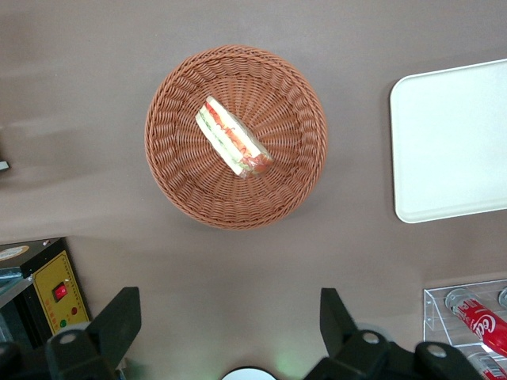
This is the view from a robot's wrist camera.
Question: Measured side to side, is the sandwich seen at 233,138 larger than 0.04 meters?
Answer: yes

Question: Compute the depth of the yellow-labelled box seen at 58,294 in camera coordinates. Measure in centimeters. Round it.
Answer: 56

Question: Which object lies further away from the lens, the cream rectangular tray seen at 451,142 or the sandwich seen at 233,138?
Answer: cream rectangular tray

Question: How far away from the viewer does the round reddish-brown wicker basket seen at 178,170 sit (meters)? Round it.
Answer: 0.54

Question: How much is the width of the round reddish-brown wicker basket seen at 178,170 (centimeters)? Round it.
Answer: 29

